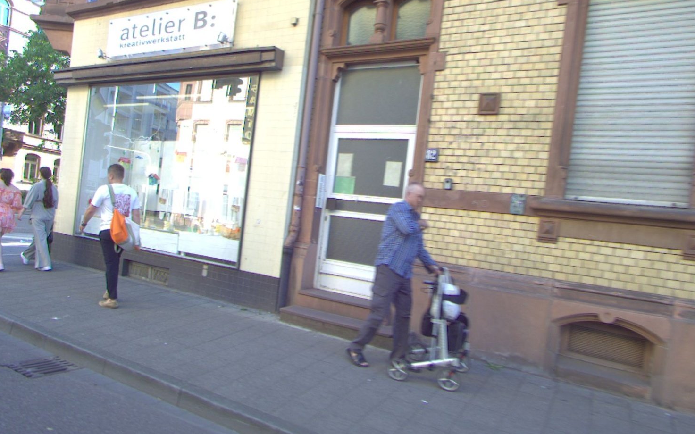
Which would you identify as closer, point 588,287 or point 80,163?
point 588,287

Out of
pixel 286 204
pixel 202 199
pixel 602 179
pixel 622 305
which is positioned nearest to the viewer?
pixel 622 305

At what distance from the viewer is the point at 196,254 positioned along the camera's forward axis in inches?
278

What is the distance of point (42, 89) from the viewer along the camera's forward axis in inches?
1153

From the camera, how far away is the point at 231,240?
684 cm

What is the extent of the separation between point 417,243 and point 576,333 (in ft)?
6.20

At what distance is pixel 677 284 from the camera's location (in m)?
4.33

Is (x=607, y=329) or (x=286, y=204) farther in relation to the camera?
(x=286, y=204)

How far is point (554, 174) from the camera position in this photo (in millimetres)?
4854

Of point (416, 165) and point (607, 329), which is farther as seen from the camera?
point (416, 165)

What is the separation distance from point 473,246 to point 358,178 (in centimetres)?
179

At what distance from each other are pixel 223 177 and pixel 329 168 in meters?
2.27

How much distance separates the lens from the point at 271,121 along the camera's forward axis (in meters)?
6.43

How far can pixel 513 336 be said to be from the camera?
4.85 m

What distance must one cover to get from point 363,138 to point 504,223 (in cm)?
214

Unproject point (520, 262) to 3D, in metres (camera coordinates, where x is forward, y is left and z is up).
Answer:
(4.98, -1.83, -0.47)

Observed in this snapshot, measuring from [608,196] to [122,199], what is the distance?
5614 mm

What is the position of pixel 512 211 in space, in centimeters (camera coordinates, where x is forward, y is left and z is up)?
(500, -175, 6)

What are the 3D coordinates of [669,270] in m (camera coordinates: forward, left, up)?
(4.37, -2.98, -0.48)

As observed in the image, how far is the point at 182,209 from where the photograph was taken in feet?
25.8

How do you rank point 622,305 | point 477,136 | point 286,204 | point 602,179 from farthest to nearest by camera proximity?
point 286,204 > point 477,136 > point 602,179 > point 622,305

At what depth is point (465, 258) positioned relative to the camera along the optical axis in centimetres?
526

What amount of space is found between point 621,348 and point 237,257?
480 cm
